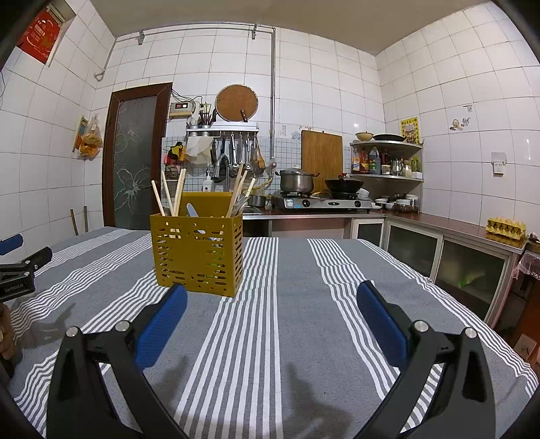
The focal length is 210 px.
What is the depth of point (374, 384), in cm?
13.4
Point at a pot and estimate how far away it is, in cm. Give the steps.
Pixel: (295, 179)
Opposite edges: (296, 192), (297, 168)
Size in pixels = sqrt((297 - 296)^2 + (192 - 168)^2) = 24 px
Physical size: about 16.6 cm
Distance from the camera = focal length * physical size / size in pixels = 210 * 16.6 / 24 = 145.3 cm
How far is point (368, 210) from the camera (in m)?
1.483
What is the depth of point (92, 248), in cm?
44.5
